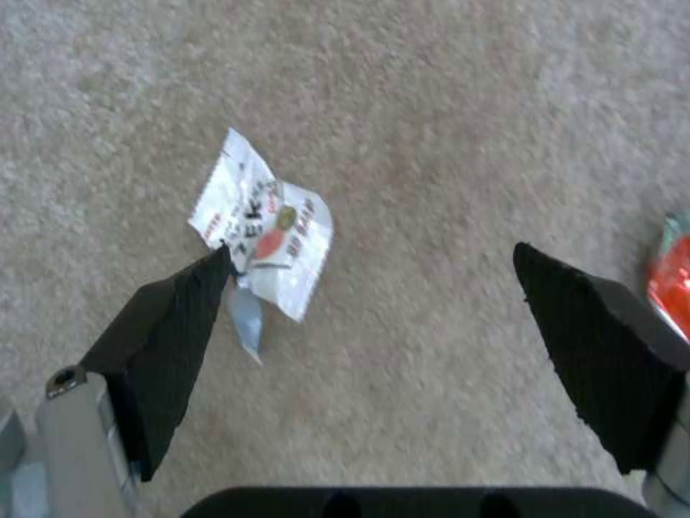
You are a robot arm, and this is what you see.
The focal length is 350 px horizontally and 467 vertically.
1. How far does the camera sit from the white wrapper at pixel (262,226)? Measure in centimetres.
18.0 cm.
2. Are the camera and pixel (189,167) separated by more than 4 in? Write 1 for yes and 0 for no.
1
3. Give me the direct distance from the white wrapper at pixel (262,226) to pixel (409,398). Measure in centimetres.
10.2 cm.
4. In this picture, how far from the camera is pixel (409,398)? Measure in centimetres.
18.3 cm.
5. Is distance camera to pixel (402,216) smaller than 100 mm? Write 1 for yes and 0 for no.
0
